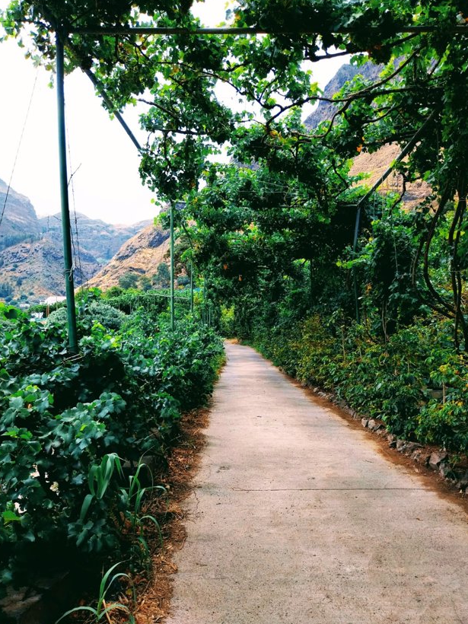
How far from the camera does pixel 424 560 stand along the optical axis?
2431 mm

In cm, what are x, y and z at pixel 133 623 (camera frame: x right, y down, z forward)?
(-44, 137, 182)

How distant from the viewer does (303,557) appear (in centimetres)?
246

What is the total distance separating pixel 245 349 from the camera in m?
27.8

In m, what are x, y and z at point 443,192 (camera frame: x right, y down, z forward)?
(1.97, -1.13, 3.92)

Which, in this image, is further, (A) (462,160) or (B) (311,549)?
(A) (462,160)

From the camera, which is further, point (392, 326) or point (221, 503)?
point (392, 326)

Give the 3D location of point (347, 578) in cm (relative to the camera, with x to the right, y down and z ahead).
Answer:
(62, 145, 225)

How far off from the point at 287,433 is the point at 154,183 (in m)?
3.78

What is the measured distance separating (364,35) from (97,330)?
284 centimetres

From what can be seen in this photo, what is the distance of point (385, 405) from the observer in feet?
16.0

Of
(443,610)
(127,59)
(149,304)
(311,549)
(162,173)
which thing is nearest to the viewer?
(443,610)

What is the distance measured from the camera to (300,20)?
2890 millimetres

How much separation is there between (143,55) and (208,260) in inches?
336

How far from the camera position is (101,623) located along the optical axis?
1845 mm

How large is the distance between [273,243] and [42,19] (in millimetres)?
8485

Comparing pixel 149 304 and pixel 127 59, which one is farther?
pixel 149 304

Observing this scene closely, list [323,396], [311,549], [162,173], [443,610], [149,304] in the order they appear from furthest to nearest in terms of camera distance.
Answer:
[149,304], [323,396], [162,173], [311,549], [443,610]

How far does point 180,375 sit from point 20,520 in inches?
101

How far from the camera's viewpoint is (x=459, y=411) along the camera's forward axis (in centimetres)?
330

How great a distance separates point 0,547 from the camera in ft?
5.31

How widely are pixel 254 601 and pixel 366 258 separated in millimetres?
5282

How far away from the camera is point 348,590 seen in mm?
2152
